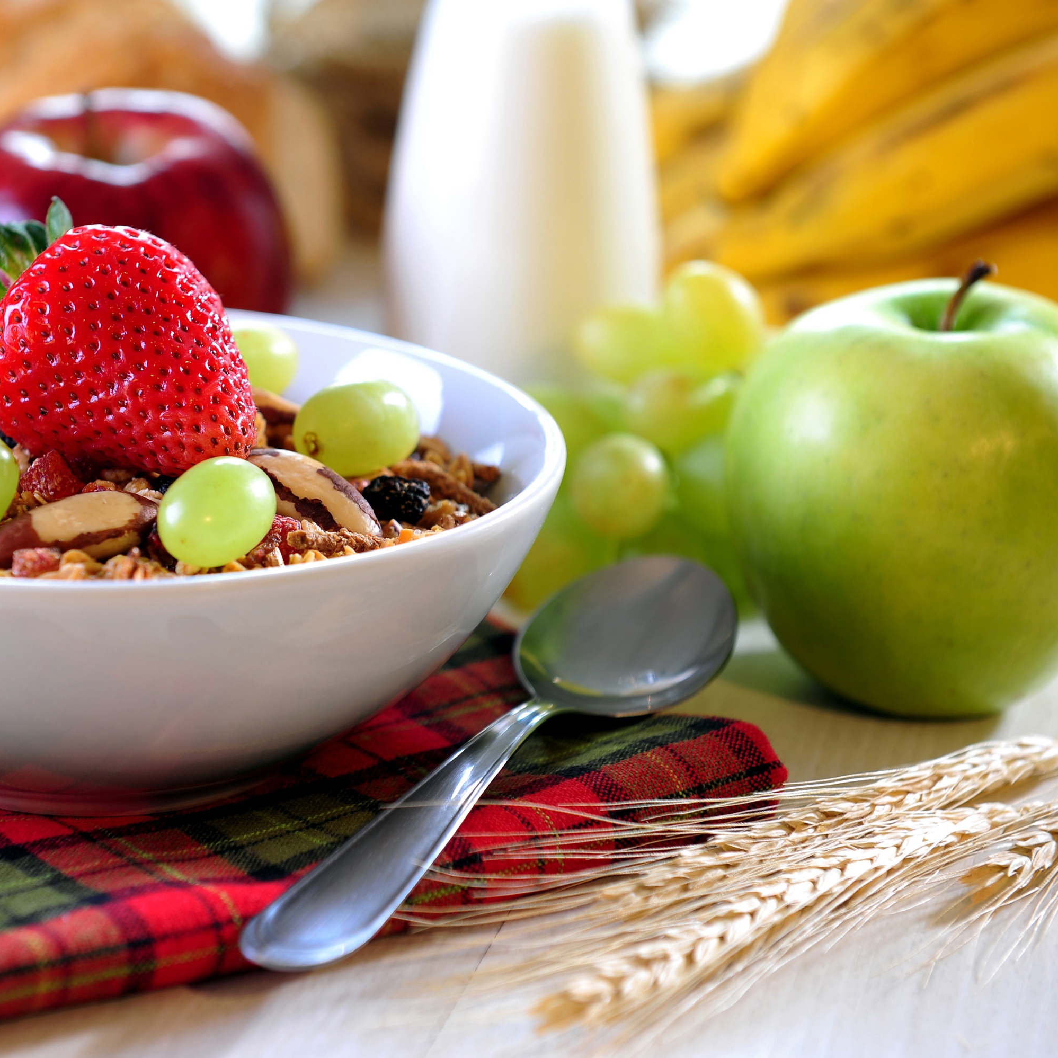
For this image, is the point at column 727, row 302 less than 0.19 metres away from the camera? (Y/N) N
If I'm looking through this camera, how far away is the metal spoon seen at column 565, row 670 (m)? Approximately 0.329 metres.
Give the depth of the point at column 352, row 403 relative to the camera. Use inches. I'd say 12.3 inches.
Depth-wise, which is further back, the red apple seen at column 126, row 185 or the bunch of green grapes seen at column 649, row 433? The red apple is the farther one.
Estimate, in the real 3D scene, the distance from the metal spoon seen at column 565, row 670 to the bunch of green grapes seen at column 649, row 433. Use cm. About 7.2 centimetres, straight-line.
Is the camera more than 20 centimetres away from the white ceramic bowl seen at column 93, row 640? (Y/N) Y
